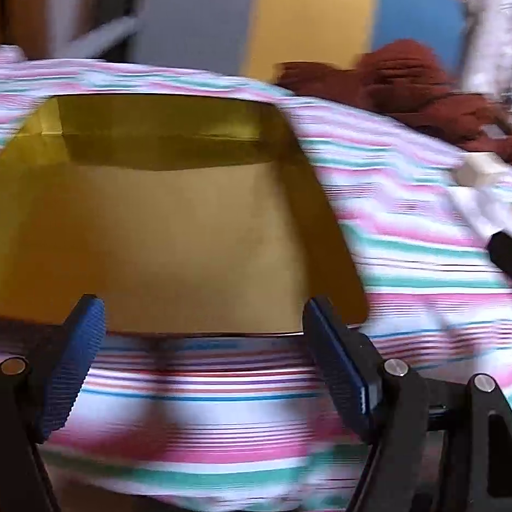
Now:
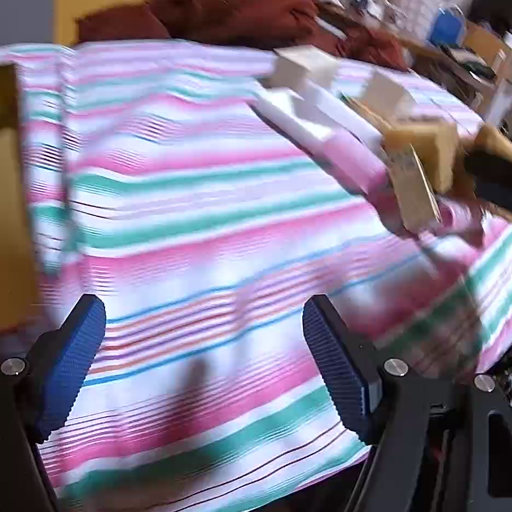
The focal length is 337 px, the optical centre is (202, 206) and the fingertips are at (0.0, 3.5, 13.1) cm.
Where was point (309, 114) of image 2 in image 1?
[485, 213]
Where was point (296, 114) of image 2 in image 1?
[477, 210]
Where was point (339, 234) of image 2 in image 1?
[495, 312]
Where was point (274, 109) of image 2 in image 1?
[462, 202]
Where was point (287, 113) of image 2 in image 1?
[471, 208]
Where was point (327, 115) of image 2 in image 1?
[497, 217]
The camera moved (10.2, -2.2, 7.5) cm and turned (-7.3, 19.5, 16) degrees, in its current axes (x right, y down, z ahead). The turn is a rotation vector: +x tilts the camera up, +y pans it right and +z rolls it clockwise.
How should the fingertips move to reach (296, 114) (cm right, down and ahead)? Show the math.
Match in image 1: (477, 210)
Lens distortion: too large to triangulate
Depth ≈ 32.9 cm
Right of the camera ≈ 9.7 cm
Down from the camera ≈ -9.5 cm
Offset = (right, down, depth) - fingertips = (9.7, -9.5, 32.9) - (0.0, 3.5, 13.1) = (9.7, -13.0, 19.8) cm
Would the fingertips close on that exact spot? no
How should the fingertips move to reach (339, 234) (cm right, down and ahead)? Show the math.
Match in image 1: (495, 312)
Lens distortion: too large to triangulate
Depth ≈ 23.9 cm
Right of the camera ≈ 10.3 cm
Down from the camera ≈ 2.1 cm
Offset = (right, down, depth) - fingertips = (10.3, 2.1, 23.9) - (0.0, 3.5, 13.1) = (10.3, -1.4, 10.8) cm
Would the fingertips close on that exact spot? no
